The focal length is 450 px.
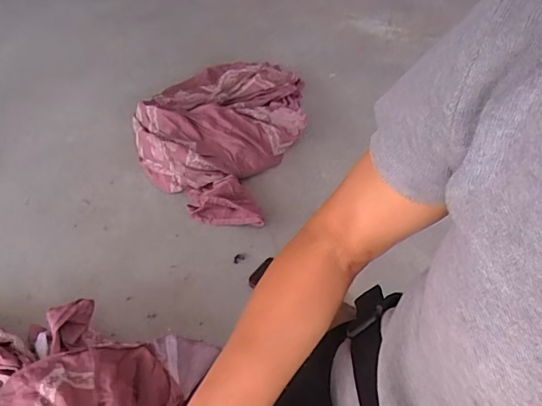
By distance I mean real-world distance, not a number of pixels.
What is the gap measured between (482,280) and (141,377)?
1.845ft

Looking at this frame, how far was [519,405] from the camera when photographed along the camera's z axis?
208mm

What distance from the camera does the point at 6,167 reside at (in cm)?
94.6

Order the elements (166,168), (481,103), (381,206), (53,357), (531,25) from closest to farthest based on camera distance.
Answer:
(531,25), (481,103), (381,206), (53,357), (166,168)

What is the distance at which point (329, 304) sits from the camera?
0.377m

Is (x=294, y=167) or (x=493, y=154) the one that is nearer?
(x=493, y=154)

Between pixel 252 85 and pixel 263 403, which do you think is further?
pixel 252 85

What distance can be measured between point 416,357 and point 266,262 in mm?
573

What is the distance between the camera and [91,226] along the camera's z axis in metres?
0.917

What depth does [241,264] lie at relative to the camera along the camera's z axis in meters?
0.884

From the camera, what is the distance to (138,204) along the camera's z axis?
38.63 inches

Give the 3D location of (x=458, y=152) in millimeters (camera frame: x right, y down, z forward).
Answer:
(91, -25, 227)

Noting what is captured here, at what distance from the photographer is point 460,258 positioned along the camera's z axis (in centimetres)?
23.4

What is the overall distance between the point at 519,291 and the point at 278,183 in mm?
865

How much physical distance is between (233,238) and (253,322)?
0.594m

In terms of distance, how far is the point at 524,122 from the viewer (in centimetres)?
19.9

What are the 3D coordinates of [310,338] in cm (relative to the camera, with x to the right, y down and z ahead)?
(3.1, 10.9, 36.4)

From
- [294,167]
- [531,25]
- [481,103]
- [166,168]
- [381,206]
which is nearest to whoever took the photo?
[531,25]

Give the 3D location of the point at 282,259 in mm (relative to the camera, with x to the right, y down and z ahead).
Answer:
(9, 48, 387)

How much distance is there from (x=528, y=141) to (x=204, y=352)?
0.626 m

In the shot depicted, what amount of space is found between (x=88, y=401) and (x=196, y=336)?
8.76 inches

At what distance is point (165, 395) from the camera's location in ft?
2.103

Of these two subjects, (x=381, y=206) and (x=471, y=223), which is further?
(x=381, y=206)
